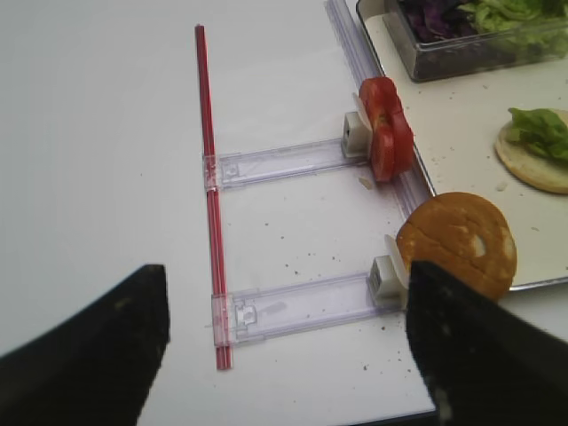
Lining my fingers up with the red strip seen at column 214, row 210 takes a sideways move of 6 centimetres to the left.
The forward offset of the red strip seen at column 214, row 210 from the gripper's fingertips along the gripper's axis is 25 centimetres.
